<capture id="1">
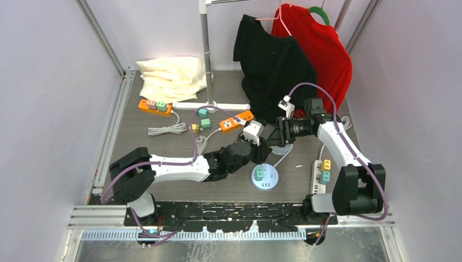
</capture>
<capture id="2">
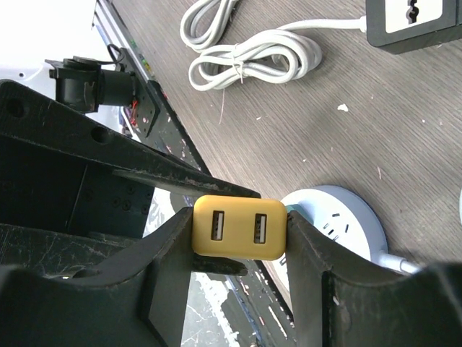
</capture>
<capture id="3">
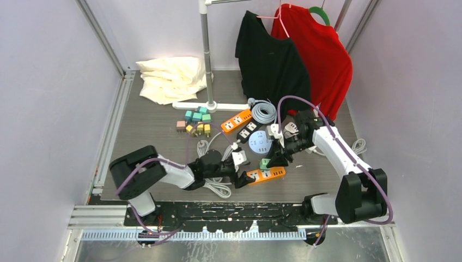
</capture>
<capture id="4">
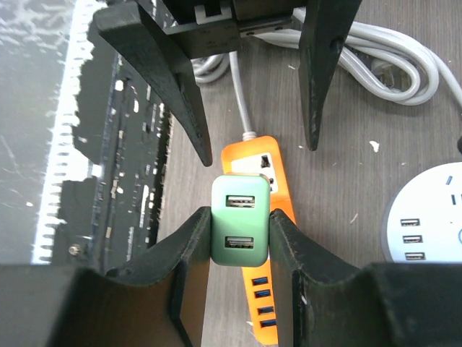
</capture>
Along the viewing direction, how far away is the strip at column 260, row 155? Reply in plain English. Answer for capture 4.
The range from the camera to the strip at column 260, row 155 is 25.3 cm.
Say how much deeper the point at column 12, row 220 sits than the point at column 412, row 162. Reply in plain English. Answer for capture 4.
The camera's distance to the point at column 12, row 220 is greater than its distance to the point at column 412, row 162 by 8.8 cm.
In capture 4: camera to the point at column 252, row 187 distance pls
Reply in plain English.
Relative to the camera, the point at column 252, row 187 sits at a depth of 13.3 cm.
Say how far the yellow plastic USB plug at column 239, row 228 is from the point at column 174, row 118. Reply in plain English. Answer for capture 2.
The distance separating the yellow plastic USB plug at column 239, row 228 and the point at column 174, row 118 is roughly 40.4 cm.
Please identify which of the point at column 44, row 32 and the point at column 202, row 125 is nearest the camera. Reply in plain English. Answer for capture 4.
Comparing the point at column 44, row 32 with the point at column 202, row 125, the nearer to the camera is the point at column 202, row 125.
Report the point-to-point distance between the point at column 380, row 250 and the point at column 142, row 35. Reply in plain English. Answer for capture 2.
The distance of the point at column 380, row 250 from the point at column 142, row 35 is about 53.4 cm.
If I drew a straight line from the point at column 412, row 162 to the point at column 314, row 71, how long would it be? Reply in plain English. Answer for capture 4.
In the real scene, the point at column 412, row 162 and the point at column 314, row 71 are separated by 14.0 cm, point to point.
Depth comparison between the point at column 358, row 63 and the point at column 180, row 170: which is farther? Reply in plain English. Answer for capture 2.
In terms of distance to the camera, between the point at column 358, row 63 and the point at column 180, row 170 the larger belongs to the point at column 358, row 63.
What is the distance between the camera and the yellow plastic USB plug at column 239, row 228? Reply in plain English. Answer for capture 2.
The distance between the lens and the yellow plastic USB plug at column 239, row 228 is 12.9 cm.
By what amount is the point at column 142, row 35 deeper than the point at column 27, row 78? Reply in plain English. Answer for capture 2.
Compared with the point at column 27, row 78, the point at column 142, row 35 is farther from the lens by 11.3 cm.
